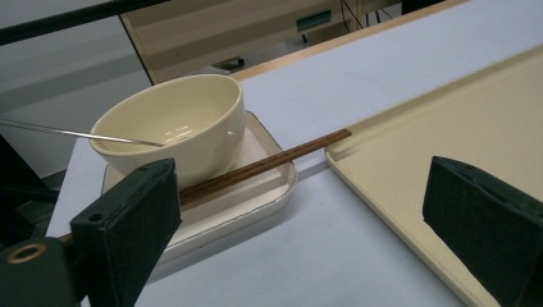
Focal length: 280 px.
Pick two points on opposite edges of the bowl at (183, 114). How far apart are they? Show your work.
Physical span ≈ 9.8 cm
Edges: (104, 158), (243, 112)
Span in the image = √((243 - 104)² + (158 - 112)²) = 146 px
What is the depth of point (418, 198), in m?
0.185
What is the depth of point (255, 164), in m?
0.211
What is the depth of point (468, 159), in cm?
20.4
